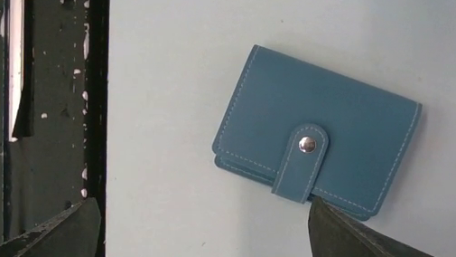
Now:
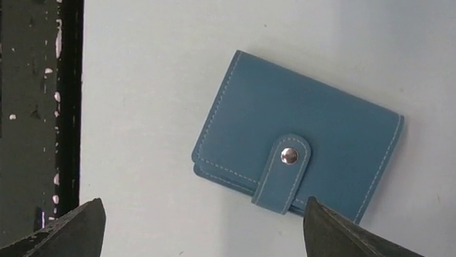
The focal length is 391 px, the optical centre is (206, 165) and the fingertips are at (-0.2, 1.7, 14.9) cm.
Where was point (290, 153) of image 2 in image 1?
[308, 142]
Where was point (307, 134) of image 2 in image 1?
[325, 123]
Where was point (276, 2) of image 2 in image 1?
out of view
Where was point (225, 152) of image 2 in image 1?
[245, 143]
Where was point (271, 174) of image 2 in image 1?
[289, 163]
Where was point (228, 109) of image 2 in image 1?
[247, 101]
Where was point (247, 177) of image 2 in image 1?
[267, 167]
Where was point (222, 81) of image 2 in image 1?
[240, 75]
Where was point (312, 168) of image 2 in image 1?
[330, 157]
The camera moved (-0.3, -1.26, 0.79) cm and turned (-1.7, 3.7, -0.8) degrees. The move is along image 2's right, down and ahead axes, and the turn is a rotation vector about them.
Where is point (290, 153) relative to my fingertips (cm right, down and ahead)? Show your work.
In image 1: (308, 142)
Lens distortion: small
With the camera's turn undone = (308, 142) rotated by (1.7, -3.7, 0.8) degrees = (282, 132)
Disparity in y = 132 − 153 = -21 px
Pixels from centre = 132 − 165 = -33 px
Depth = (focal length × move down − pixels from centre × move ahead) / disparity = (391 × (-1.26) − (-33) × 0.79) / (-21) = (-492.66 − (-26.07)) / (-21) = -466.59 / (-21) = 22.2 cm
Right of the camera = (x − centre x) × depth / focal length = (290 − 206) × 22.2 / 391 = 4.8 cm
Down from the camera = (y − centre y) × depth / focal length = (153 − 165) × 22.2 / 391 = -0.7 cm
Offset = (right, down, depth) − fingertips = (4.8, -0.7, 22.2) − (-0.2, 1.7, 14.9) = (5.0, -2.4, 7.3) cm
If I closed now, would that point be between the fingertips? no
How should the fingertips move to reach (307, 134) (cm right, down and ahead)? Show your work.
In image 1: (325, 123)
Lens distortion: small
With the camera's turn undone = (325, 123) rotated by (1.7, -3.7, 0.8) degrees = (299, 114)
Disparity in y = 114 − 134 = -20 px
Pixels from centre = 114 − 165 = -51 px
Depth = (focal length × move down − pixels from centre × move ahead) / disparity = (391 × (-1.26) − (-51) × 0.79) / (-20) = (-492.66 − (-40.29)) / (-20) = -452.37 / (-20) = 22.6 cm
Right of the camera = (x − centre x) × depth / focal length = (307 − 206) × 22.6 / 391 = 5.8 cm
Down from the camera = (y − centre y) × depth / focal length = (134 − 165) × 22.6 / 391 = -1.8 cm
Offset = (right, down, depth) − fingertips = (5.8, -1.8, 22.6) − (-0.2, 1.7, 14.9) = (6.0, -3.5, 7.7) cm
If I closed now, would that point be between the fingertips? no
